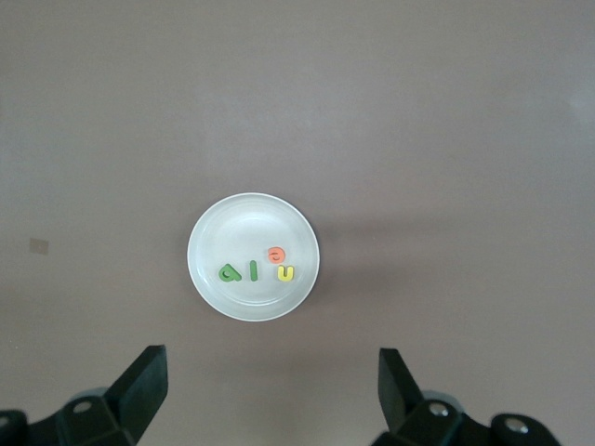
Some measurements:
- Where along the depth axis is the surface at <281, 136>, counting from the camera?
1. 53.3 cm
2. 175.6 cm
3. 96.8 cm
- 1.
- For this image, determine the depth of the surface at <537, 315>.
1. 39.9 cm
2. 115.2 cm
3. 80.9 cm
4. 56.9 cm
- 4.
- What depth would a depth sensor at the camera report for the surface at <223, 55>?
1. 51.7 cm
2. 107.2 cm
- 1.
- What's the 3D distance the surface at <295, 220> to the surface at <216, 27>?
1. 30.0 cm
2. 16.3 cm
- 1.
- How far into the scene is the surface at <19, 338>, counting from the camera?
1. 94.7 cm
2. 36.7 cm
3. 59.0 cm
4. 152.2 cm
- 3.
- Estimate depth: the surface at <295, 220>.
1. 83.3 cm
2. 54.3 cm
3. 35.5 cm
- 2.
